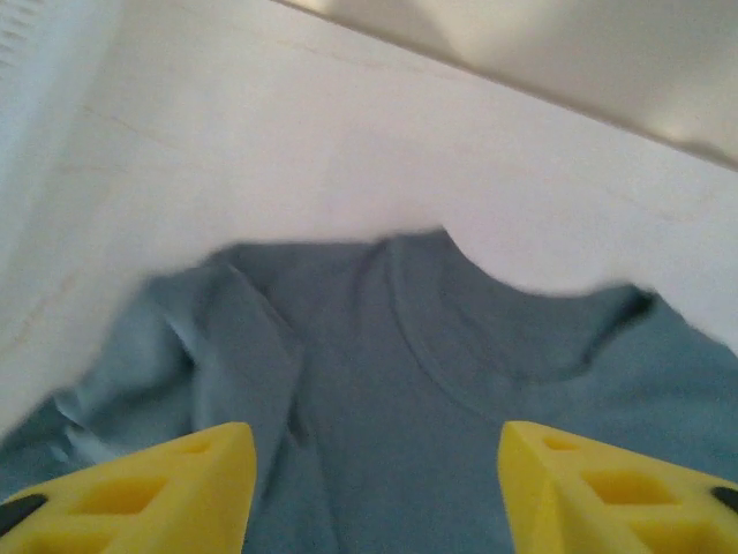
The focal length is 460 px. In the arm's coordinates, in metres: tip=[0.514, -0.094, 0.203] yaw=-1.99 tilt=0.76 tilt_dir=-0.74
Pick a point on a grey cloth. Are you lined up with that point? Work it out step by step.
Grey cloth: at (377, 362)
Going straight down, the gripper lands at: (289, 415)
Error right in the image: about 0.053 m
Error up in the image: about 0.030 m
Image right, in the arm's axes = (cos(yaw), sin(yaw)) = (cos(-1.99), sin(-1.99)) = (-0.407, -0.913)
Image up, in the arm's axes = (-sin(yaw), cos(yaw)) = (0.913, -0.407)
Move = error right * image right + error up * image up = 0.053 * (-0.407, -0.913) + 0.030 * (0.913, -0.407) = (0.006, -0.061) m
Goal = tip + move = (0.514, -0.094) + (0.006, -0.061) = (0.520, -0.155) m
Distance to move = sqrt(0.006^2 + (-0.061)^2) = 0.061 m
Lined up (within 0.02 m)? 0.061 >= 0.02, so no
